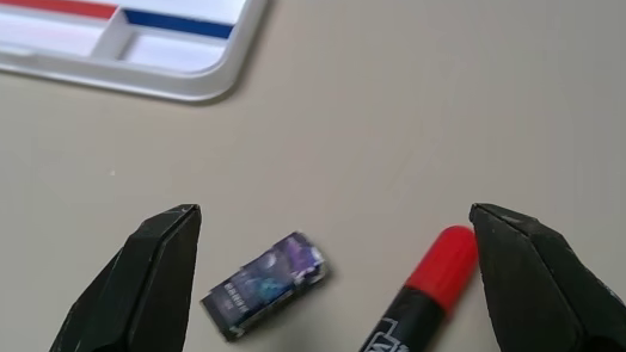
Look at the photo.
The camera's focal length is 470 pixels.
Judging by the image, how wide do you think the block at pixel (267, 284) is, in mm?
Just about 17 mm.

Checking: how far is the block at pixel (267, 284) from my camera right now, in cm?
Around 15.5 cm.

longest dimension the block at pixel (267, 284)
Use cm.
Probably 4.2 cm.

